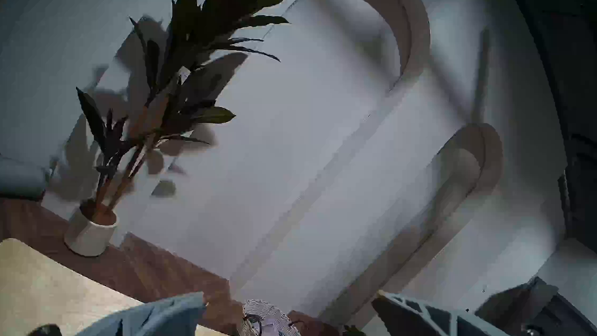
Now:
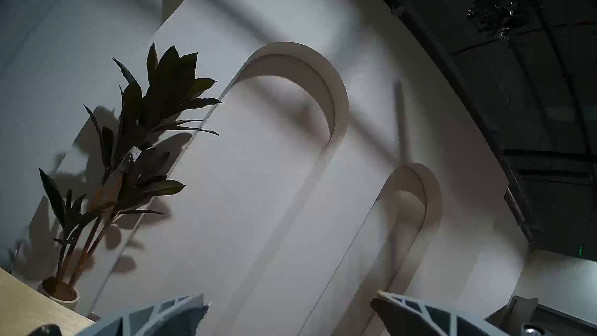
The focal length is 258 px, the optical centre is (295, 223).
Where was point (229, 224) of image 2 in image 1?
[274, 159]
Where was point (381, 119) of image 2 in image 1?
[461, 67]
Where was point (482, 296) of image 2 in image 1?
[507, 270]
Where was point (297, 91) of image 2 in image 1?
[372, 15]
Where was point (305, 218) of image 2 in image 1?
[356, 166]
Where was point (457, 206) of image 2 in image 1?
[513, 178]
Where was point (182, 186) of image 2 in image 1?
[232, 116]
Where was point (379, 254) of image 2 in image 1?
[421, 212]
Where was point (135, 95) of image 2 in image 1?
[189, 8]
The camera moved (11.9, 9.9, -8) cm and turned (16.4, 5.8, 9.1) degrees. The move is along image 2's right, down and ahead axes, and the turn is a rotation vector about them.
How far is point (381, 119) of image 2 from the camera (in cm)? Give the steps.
Match in image 1: (461, 67)
Lens distortion: too large to triangulate
Depth: about 186.9 cm
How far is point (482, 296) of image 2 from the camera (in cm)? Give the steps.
Match in image 1: (507, 270)
Lens distortion: too large to triangulate
Depth: about 318.1 cm
